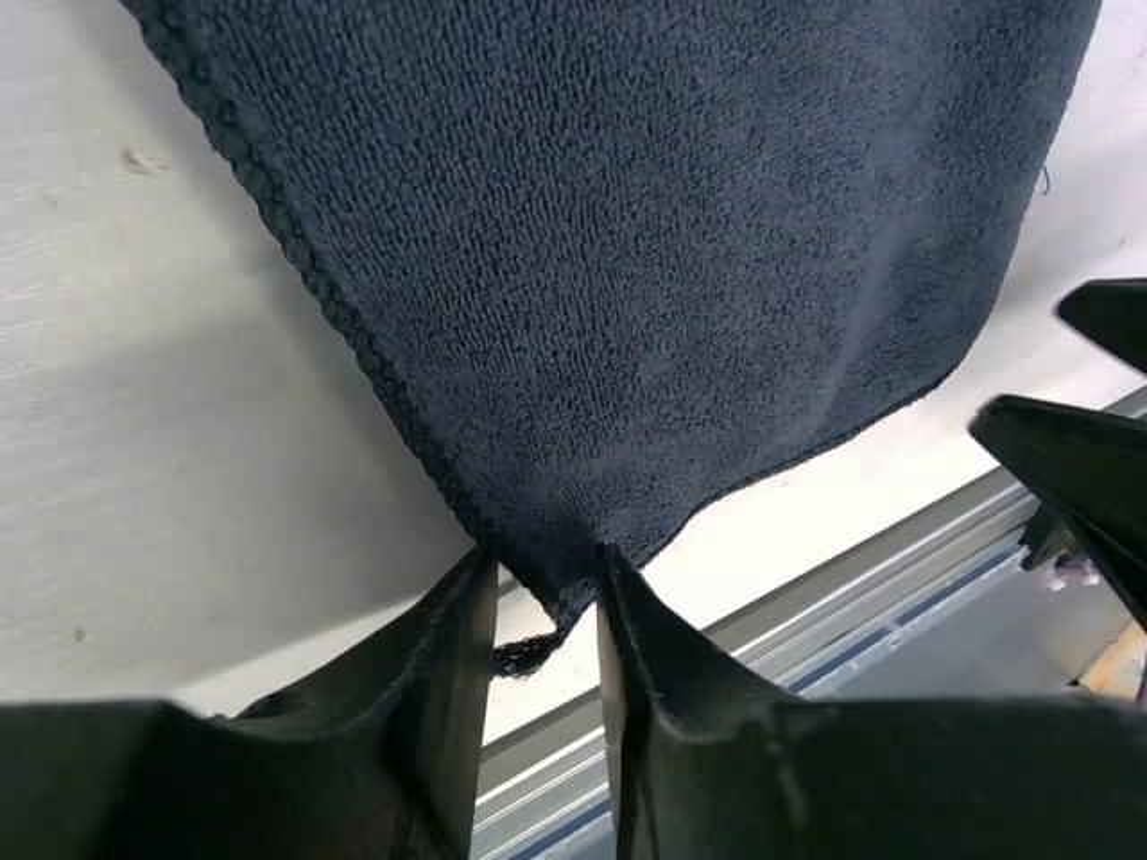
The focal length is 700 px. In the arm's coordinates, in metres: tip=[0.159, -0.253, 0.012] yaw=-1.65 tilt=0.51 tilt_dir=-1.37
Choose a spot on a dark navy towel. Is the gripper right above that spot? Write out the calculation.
Dark navy towel: at (631, 249)
Spot straight below the gripper: (546, 551)
Error right in the image ≈ 0.017 m
Error up in the image ≈ 0.065 m
Image right, in the arm's axes = (cos(yaw), sin(yaw)) = (cos(-1.65), sin(-1.65)) = (-0.079, -0.997)
Image up, in the arm's axes = (-sin(yaw), cos(yaw)) = (0.997, -0.079)
Move = error right × image right + error up × image up = 0.017 × (-0.079, -0.997) + 0.065 × (0.997, -0.079) = (0.063, -0.022) m
Target = tip + move = (0.159, -0.253) + (0.063, -0.022) = (0.222, -0.275) m
Distance to move = √(0.063² + (-0.022)²) = 0.067 m
Lined up (within 0.02 m)? 0.067 ≥ 0.02, so no
